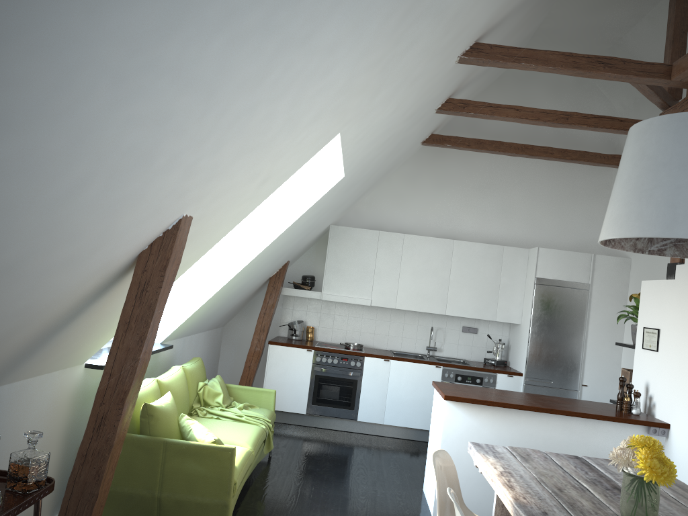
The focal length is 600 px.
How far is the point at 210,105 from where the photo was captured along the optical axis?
6.71 feet

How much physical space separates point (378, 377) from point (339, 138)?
363 centimetres

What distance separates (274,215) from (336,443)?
8.57 feet

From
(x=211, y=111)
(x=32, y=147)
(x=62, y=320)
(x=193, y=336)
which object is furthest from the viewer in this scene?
(x=193, y=336)

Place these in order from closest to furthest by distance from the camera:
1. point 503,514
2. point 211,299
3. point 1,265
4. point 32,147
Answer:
point 32,147 < point 1,265 < point 503,514 < point 211,299

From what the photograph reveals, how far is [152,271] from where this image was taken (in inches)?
109

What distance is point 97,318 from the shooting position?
3123 millimetres

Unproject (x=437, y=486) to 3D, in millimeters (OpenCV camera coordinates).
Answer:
(475, 1169, 3044)

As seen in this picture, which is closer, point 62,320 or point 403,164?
point 62,320

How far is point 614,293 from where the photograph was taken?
6.78 metres

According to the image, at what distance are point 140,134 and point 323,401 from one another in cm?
536

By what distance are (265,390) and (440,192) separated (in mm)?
3557

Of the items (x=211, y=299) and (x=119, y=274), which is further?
(x=211, y=299)

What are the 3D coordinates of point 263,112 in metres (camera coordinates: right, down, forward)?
(-0.33, -0.60, 2.48)

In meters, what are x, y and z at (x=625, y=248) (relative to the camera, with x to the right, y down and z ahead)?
(1.33, -0.05, 2.82)

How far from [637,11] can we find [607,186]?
2269mm

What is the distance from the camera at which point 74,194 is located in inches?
72.7

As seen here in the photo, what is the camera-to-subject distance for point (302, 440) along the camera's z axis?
619 cm

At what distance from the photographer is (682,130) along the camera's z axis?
2.31 meters

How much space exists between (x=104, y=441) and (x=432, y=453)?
1.64 meters

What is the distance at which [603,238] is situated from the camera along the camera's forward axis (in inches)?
99.3

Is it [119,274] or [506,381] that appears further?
[506,381]

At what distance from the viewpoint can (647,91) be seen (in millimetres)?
4837
